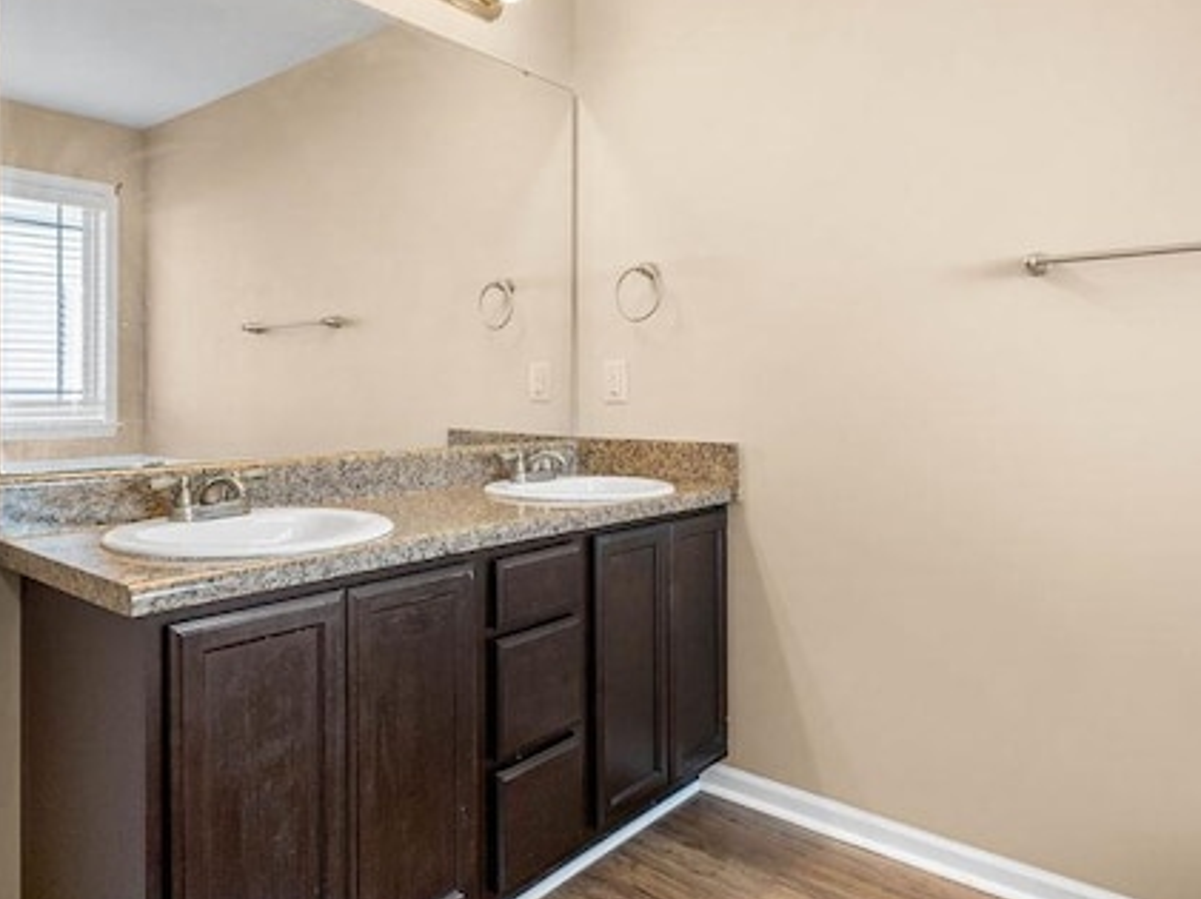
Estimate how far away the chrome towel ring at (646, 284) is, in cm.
242.5
